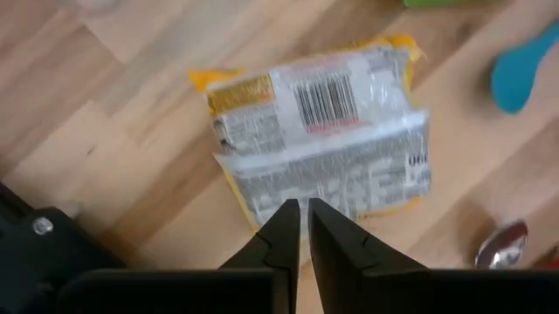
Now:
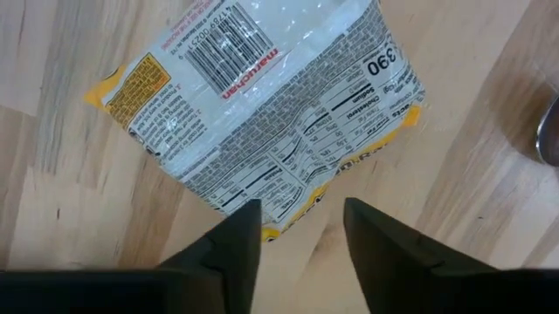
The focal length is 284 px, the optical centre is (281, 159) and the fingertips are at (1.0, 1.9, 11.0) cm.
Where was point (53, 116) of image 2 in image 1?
[141, 71]
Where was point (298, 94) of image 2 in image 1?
[360, 154]
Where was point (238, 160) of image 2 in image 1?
[294, 180]
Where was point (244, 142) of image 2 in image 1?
[306, 169]
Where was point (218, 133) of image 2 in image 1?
[292, 154]
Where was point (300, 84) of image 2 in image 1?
[366, 148]
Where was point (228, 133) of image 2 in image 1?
[299, 157]
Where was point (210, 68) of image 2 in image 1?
[307, 107]
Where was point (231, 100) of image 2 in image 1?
[312, 136]
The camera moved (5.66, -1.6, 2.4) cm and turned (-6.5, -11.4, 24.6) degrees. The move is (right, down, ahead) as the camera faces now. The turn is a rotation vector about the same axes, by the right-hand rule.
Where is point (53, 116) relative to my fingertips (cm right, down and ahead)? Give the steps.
In image 1: (141, 71)
Lens distortion: small
Without the rotation = (141, 71) rotated by (6.5, 11.4, -24.6) degrees = (173, 97)
Disparity in x = 173 - 53 = 120 px
Pixels from centre = 173 - 281 = -108 px
Depth = (focal length * move right - pixels from centre * move ahead) / disparity = (284 * 5.66 - (-108) * 2.4) / 120 = (1607.44 - (-259.2)) / 120 = 1866.64 / 120 = 15.6 cm
Right of the camera: about -12.7 cm
Down from the camera: about -2.4 cm
Offset = (right, down, depth) - fingertips = (-12.7, -2.4, 15.6) - (1.0, 1.9, 11.0) = (-13.7, -4.3, 4.6) cm
Between the fingers? no
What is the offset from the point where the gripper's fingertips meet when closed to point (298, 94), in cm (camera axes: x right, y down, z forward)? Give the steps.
In image 1: (360, 154)
Lens distortion: small
Without the rotation = (360, 154) rotated by (6.5, 11.4, -24.6) degrees = (408, 72)
Disparity in x = 408 - 298 = 110 px
Pixels from centre = 408 - 281 = 127 px
Depth = (focal length * move right - pixels from centre * move ahead) / disparity = (284 * 5.66 - 127 * 2.4) / 110 = (1607.44 - 304.8) / 110 = 1302.64 / 110 = 11.8 cm
Right of the camera = (x - centre x) * depth / focal length = (298 - 281) * 11.8 / 284 = 0.7 cm
Down from the camera = (y - centre y) * depth / focal length = (94 - 159) * 11.8 / 284 = -2.7 cm
Offset = (right, down, depth) - fingertips = (0.7, -2.7, 11.8) - (1.0, 1.9, 11.0) = (-0.3, -4.6, 0.8) cm
Between the fingers? no
